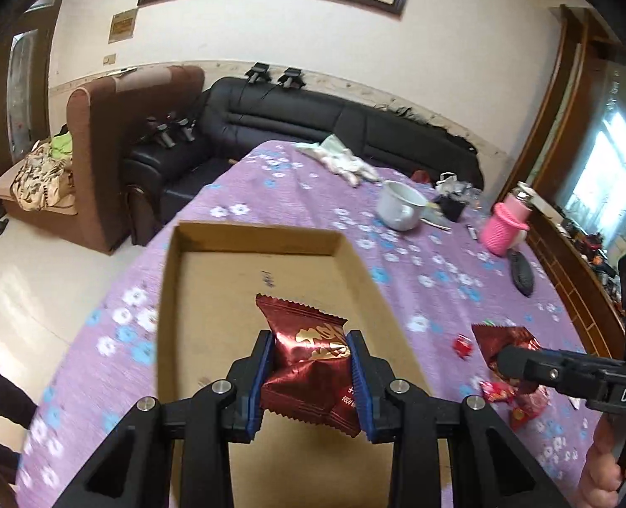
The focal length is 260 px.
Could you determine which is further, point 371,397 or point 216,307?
point 216,307

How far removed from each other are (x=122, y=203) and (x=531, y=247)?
87.94 inches

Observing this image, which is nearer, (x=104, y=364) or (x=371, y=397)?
(x=371, y=397)

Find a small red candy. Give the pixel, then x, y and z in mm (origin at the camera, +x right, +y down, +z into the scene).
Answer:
(462, 346), at (183, 110, 261)

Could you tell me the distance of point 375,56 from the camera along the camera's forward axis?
1.243 meters

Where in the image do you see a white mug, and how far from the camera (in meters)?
(398, 204), 0.407 meters

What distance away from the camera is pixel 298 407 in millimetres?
88

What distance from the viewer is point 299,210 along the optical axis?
15.77 inches

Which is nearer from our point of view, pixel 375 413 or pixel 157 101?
pixel 375 413

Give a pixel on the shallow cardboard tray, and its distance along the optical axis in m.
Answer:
(212,281), 0.251 m

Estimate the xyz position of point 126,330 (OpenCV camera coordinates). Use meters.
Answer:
(-0.170, 0.066, 0.181)

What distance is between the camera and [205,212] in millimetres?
337

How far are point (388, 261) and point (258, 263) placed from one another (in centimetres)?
18.7

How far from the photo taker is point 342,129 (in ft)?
4.377

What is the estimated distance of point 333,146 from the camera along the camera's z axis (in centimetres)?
60.8

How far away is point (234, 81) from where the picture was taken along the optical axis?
127.3 cm

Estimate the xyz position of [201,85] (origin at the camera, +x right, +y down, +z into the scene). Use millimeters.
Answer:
(-727, -1130, 1319)

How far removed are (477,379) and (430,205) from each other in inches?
17.45

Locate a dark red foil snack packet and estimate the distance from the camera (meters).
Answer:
(312, 365), 0.094 meters

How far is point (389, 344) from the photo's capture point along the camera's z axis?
0.776ft

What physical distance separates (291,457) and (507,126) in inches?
86.18
